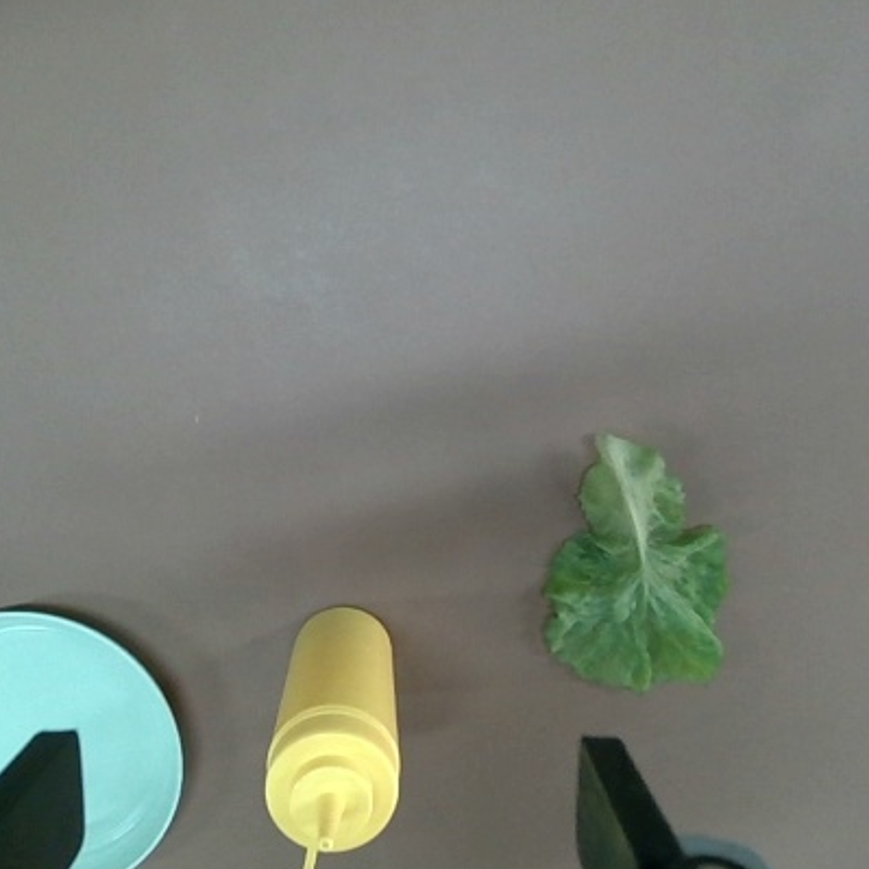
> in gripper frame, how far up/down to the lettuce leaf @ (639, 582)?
down 0.063 m
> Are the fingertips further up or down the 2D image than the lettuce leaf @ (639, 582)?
down
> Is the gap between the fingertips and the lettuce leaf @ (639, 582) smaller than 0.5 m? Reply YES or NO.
YES
